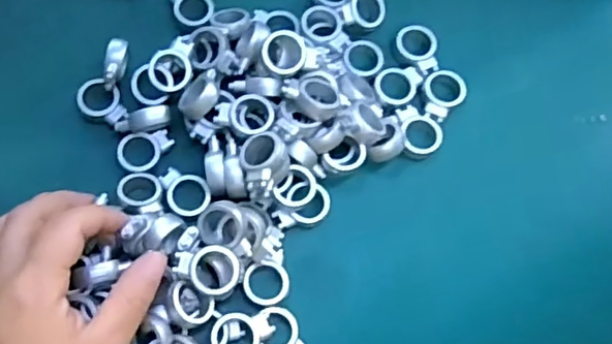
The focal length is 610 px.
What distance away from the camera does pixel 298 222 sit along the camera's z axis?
1.178 feet

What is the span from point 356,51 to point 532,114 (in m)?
0.12

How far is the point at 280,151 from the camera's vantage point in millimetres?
337

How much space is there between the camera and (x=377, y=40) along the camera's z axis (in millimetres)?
420

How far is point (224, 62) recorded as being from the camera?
1.214 feet

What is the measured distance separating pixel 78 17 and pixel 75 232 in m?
0.18

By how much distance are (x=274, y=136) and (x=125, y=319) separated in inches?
5.04

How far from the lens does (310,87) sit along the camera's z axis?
14.25 inches

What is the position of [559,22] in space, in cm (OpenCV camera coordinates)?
(16.8, -10.0, 44.7)

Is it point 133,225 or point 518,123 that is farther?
point 518,123

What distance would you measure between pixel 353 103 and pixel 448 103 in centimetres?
6.6

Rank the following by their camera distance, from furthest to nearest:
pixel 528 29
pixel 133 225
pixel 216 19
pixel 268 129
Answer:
1. pixel 528 29
2. pixel 216 19
3. pixel 268 129
4. pixel 133 225

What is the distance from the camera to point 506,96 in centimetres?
41.3

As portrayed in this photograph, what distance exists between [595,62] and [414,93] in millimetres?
132

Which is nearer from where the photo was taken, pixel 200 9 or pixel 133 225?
pixel 133 225

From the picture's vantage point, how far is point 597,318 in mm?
380

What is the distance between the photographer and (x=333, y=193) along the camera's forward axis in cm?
37.2

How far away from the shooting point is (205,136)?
358mm

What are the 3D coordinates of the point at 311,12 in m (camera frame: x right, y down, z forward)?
(0.002, -0.101, 0.400)

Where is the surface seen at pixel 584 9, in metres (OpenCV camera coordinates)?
(0.187, -0.110, 0.457)

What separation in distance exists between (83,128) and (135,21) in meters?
0.08

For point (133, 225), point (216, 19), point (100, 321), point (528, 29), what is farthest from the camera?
point (528, 29)

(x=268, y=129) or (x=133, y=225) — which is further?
(x=268, y=129)
